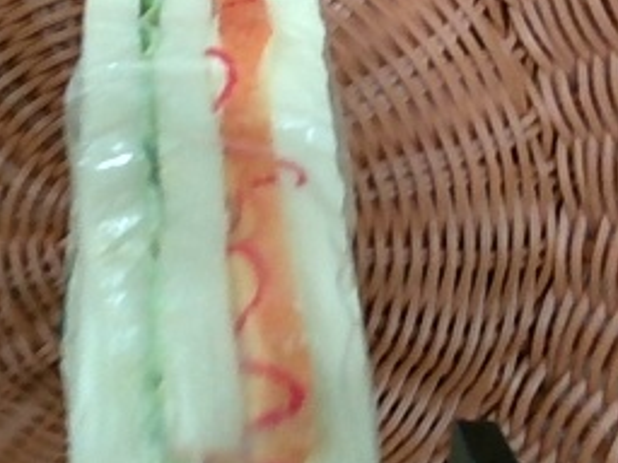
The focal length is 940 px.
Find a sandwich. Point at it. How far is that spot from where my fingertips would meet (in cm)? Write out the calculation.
Where the fingertips would meet: pixel (180, 435), depth ≈ 16.3 cm
Sandwich: pixel (216, 244), depth ≈ 16.1 cm
Ahead = object depth − fingertip depth = 16.1 − 16.3 = -0.2 cm
Right of the fingertips ≈ 0.6 cm
Down from the fingertips ≈ -3.4 cm
Distance = √(ahead² + right² + down²) = √((-0.2)² + 0.6² + (-3.4)²) = 3.5 cm
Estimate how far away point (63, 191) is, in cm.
25.2
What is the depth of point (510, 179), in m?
0.25
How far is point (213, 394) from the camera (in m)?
0.14
